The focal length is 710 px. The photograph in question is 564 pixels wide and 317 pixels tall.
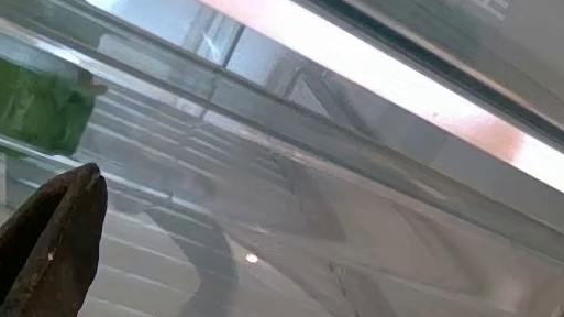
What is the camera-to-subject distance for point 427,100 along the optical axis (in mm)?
162

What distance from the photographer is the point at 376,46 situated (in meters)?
0.151

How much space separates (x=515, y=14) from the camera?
0.156 metres

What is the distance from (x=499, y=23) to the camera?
157 mm

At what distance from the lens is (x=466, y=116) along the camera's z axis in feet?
0.541

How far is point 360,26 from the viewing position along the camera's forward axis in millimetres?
150

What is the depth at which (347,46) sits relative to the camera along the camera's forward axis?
0.495 ft

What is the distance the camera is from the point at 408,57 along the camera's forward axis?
0.508ft

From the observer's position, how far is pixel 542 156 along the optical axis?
6.90 inches
